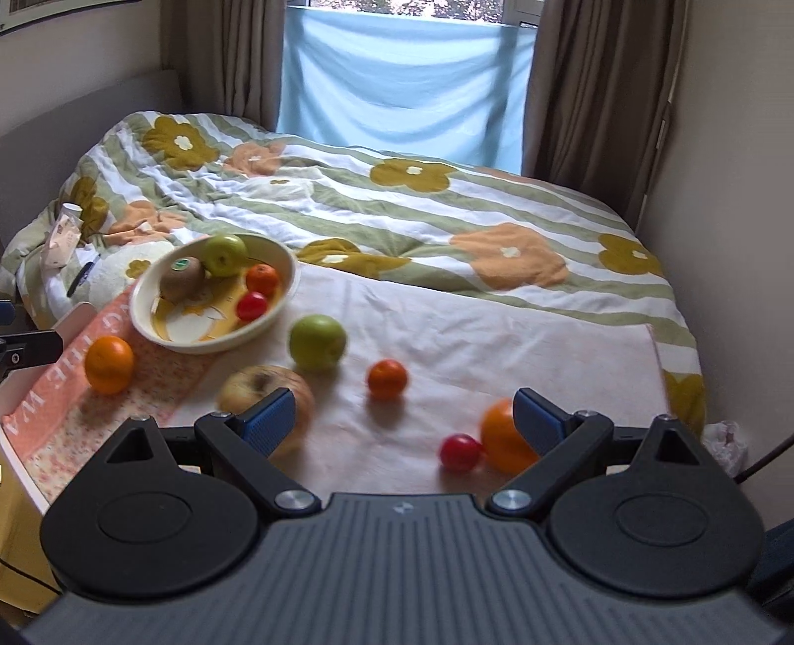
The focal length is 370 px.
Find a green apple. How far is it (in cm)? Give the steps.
Position in the image: (318, 339)
Opposite edges: (289, 342), (346, 342)
Size in the image = 346 - 289 = 57 px
Actual size ≈ 5.0 cm
Distance from the camera = focal length * actual size / size in the image = 370 * 5.0 / 57 = 32.5 cm
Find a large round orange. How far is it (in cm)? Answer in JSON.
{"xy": [108, 363], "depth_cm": 26.1}
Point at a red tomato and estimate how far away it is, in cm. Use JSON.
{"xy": [461, 451], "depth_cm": 25.8}
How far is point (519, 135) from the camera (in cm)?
144.2
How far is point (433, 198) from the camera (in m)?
1.034
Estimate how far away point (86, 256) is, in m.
0.730
